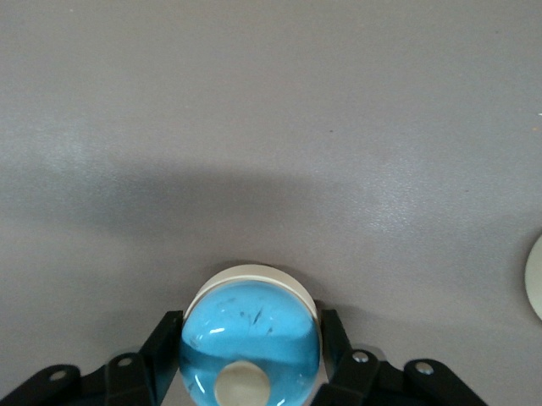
Nearer to camera: the blue bell, or the point at [426, 252]?
The blue bell.
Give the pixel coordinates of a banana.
Not in this picture.
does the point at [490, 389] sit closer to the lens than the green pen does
Not found.
